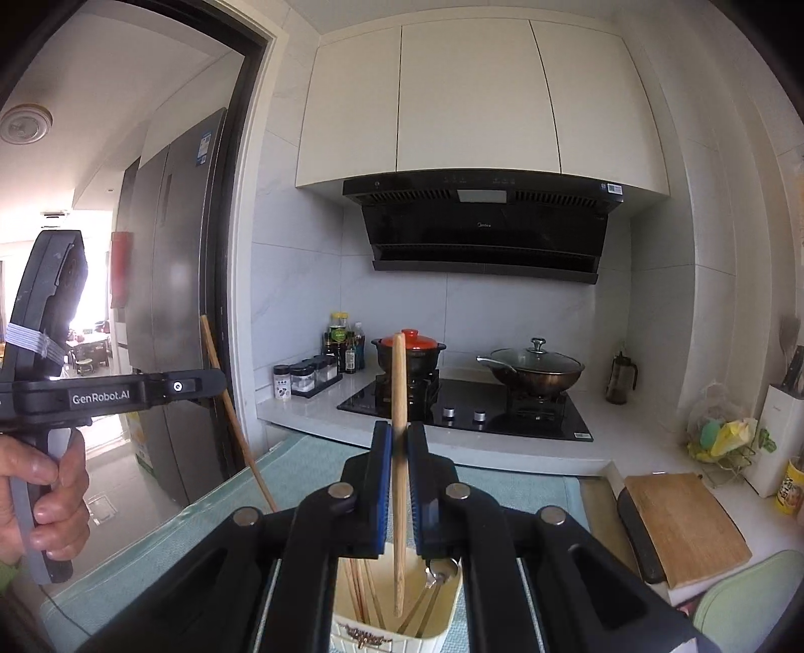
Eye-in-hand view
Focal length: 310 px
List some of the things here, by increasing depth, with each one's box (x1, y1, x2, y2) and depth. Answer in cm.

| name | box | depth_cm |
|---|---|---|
| metal spoon | [398, 559, 458, 637] | 28.6 |
| wok with glass lid | [477, 338, 585, 398] | 78.7 |
| spice jar | [273, 365, 291, 400] | 92.5 |
| black range hood | [343, 169, 623, 284] | 93.6 |
| black pot with red lid | [371, 329, 446, 379] | 96.8 |
| spice jar | [290, 361, 315, 393] | 98.2 |
| black gas stove | [337, 370, 593, 442] | 99.9 |
| gray refrigerator | [125, 108, 231, 506] | 103.5 |
| spice jar | [313, 355, 328, 387] | 107.5 |
| spice jar | [323, 353, 338, 381] | 114.0 |

